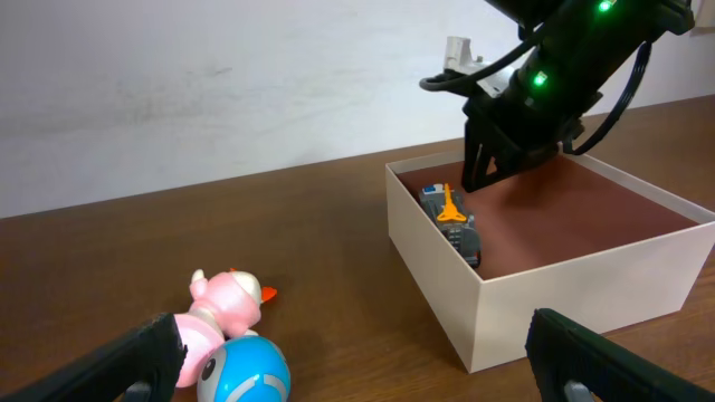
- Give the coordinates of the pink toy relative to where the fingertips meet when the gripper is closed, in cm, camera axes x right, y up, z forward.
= [-10.9, -5.7, 20.3]
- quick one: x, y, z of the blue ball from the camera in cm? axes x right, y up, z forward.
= [-7.0, -10.5, 22.1]
